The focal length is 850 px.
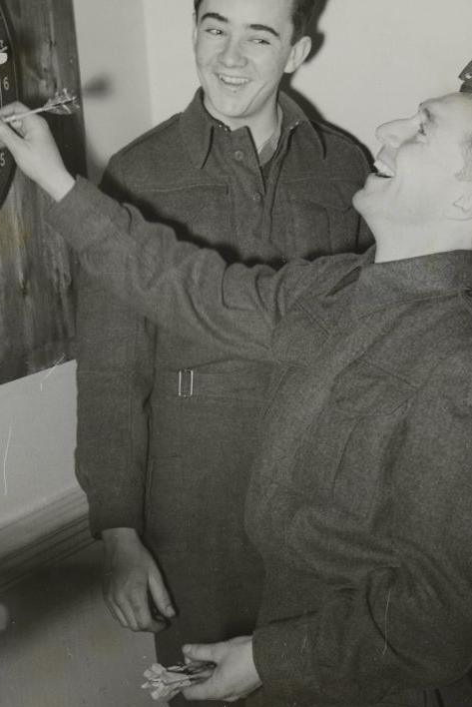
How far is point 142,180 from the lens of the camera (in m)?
1.35

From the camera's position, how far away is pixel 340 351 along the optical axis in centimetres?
104

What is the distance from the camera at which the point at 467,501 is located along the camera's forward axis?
0.90m

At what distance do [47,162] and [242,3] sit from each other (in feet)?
1.37

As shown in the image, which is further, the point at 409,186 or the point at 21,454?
the point at 21,454

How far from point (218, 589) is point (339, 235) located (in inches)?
23.8

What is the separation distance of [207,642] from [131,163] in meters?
0.78

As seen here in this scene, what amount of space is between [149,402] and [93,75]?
56 cm

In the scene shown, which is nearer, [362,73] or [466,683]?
[466,683]

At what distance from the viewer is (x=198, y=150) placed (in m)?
1.34

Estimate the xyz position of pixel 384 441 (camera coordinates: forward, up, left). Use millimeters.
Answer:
(989, -101, -171)

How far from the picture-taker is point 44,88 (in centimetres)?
134

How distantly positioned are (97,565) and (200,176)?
710mm

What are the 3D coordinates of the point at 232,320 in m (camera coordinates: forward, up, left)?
(1.15, 0.05, 0.01)

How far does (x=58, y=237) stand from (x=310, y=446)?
2.00 feet

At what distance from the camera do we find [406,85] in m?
1.43

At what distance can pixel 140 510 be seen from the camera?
1372 mm

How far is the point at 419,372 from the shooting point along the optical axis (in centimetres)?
97

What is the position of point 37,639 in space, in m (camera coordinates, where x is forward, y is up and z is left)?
(1.46, -0.47, 0.33)

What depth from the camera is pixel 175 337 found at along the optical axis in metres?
1.34

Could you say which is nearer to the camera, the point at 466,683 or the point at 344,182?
the point at 466,683
